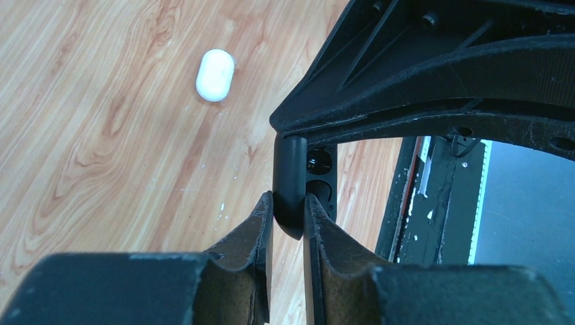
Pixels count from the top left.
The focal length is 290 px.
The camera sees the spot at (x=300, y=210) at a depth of 14.0 cm.
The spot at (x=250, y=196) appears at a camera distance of 36.3 cm.
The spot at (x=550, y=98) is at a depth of 8.5 cm.
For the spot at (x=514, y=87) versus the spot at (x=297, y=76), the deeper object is the spot at (x=297, y=76).
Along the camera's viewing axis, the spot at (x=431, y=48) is 11.2 cm out.
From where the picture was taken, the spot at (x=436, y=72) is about 9.6 cm away.
